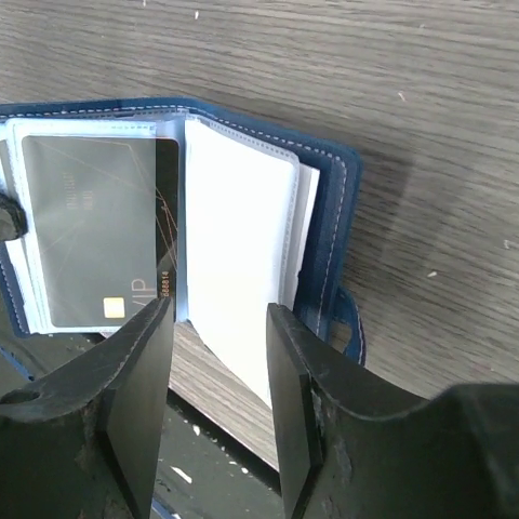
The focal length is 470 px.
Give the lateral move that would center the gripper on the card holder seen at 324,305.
3.5 cm to the right
